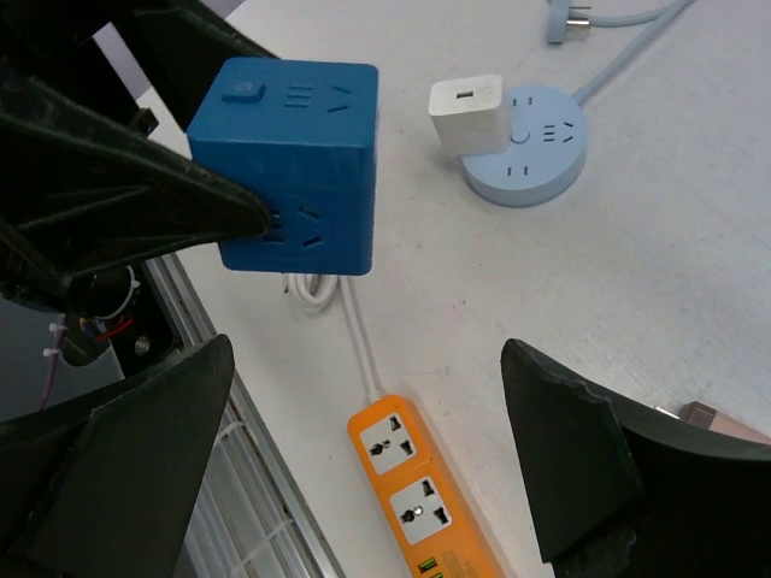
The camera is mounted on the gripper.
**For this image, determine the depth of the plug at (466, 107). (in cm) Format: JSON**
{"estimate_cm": 34.1}

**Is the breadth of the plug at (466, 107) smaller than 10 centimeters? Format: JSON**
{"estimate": true}

